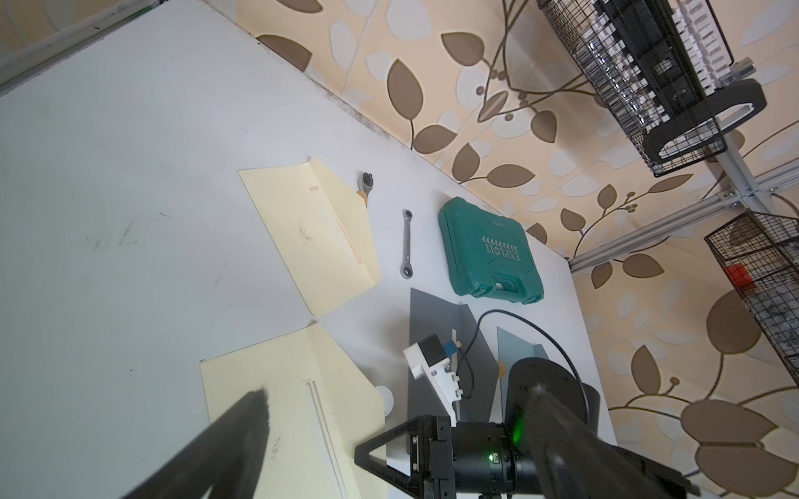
**Question:** Would the gripper have to move left or right to meet the spanner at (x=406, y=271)?
**Answer:** right

**Question:** How far is the spanner from where the picture was taken?
**Answer:** 48.5cm

**Question:** Sideways distance, fingertips to the cream envelope at (x=314, y=217)?
**Answer:** left by 12.8cm

